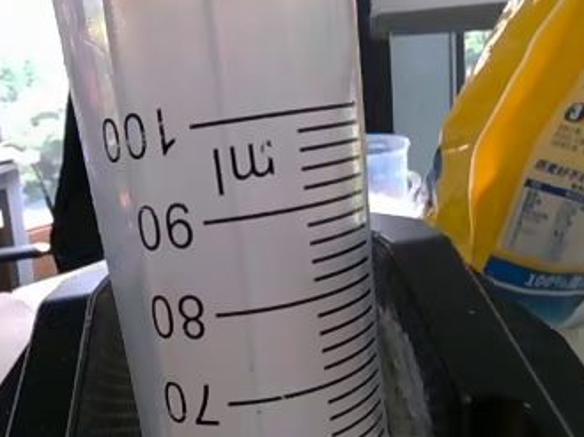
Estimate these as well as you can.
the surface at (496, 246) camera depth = 37.7 cm
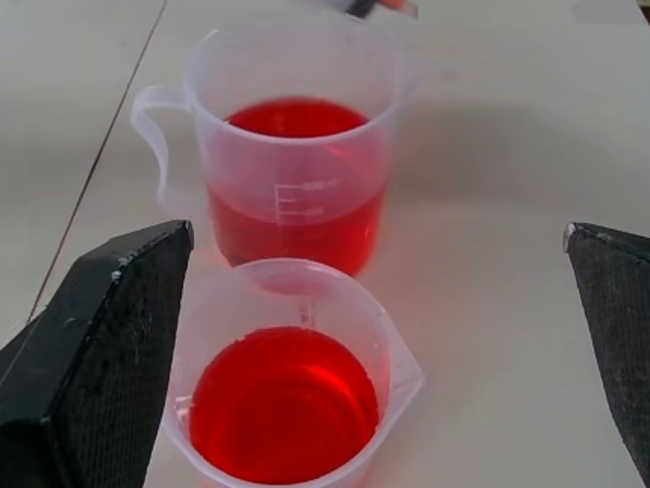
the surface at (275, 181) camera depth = 23.9 cm
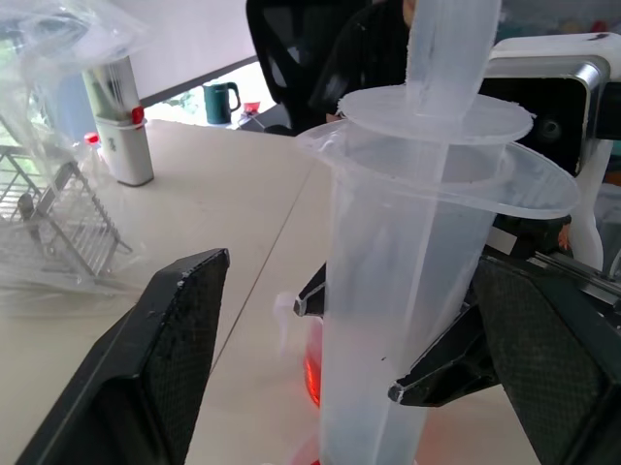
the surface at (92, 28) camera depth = 29.0 cm
